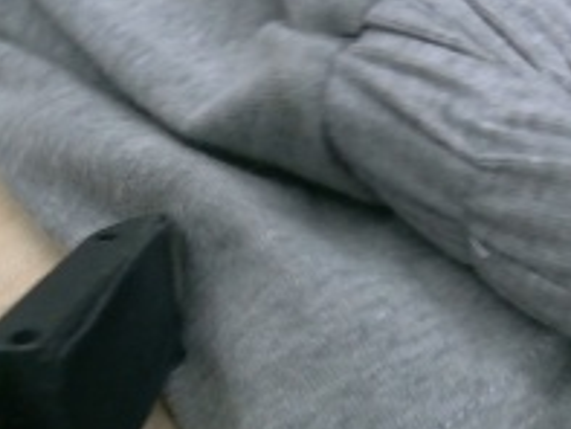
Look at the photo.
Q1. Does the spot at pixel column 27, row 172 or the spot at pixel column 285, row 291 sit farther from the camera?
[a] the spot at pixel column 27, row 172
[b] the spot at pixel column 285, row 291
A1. [a] the spot at pixel column 27, row 172

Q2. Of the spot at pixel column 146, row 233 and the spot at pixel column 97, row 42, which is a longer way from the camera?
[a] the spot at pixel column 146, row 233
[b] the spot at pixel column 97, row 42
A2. [b] the spot at pixel column 97, row 42

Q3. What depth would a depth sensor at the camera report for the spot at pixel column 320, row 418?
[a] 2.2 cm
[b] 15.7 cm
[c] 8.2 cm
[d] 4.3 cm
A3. [c] 8.2 cm

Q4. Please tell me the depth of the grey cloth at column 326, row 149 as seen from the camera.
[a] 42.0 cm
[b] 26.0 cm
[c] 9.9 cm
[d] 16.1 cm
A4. [c] 9.9 cm

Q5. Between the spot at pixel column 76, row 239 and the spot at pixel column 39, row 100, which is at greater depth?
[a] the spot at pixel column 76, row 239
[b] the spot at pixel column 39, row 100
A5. [b] the spot at pixel column 39, row 100

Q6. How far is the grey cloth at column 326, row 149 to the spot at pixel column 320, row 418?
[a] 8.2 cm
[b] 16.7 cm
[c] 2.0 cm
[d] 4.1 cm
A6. [d] 4.1 cm

